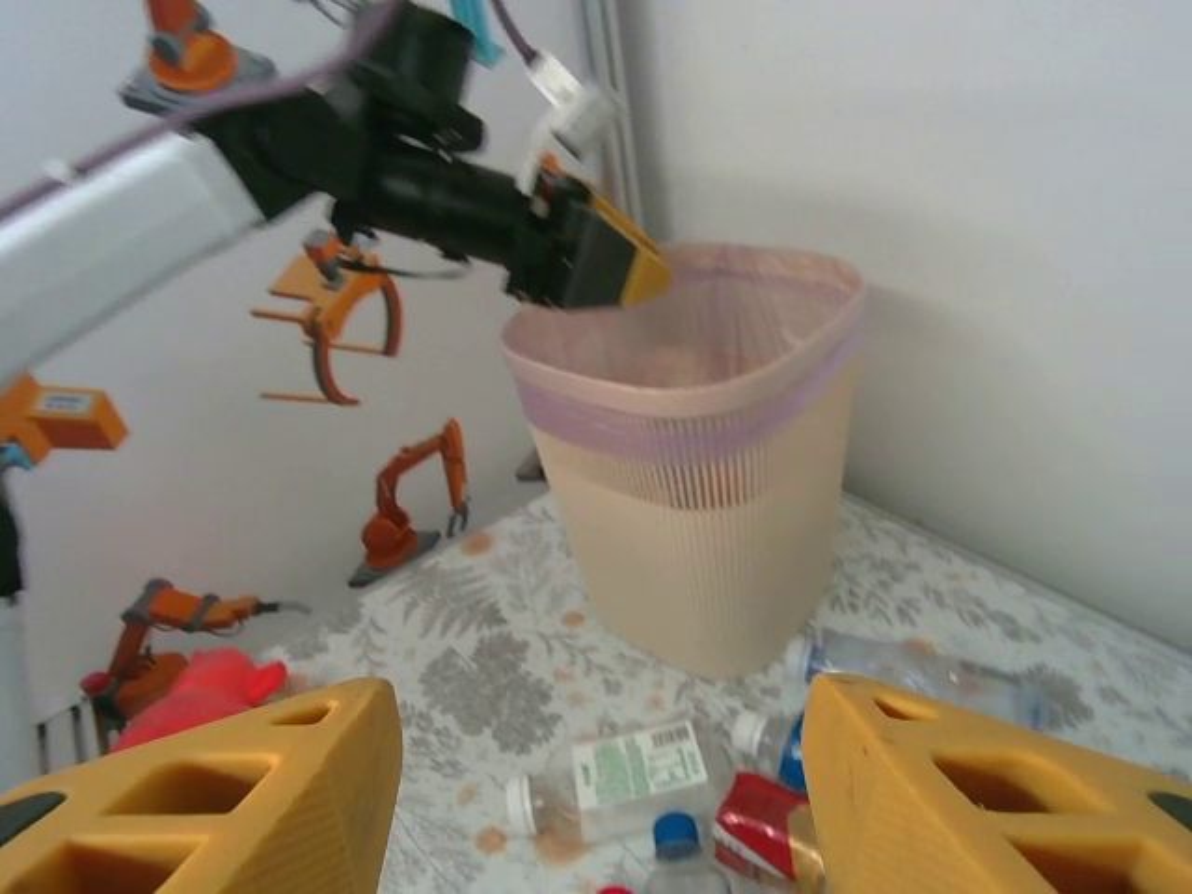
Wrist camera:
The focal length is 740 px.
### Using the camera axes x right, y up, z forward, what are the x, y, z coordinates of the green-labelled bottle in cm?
(1.9, -23.6, 52.6)

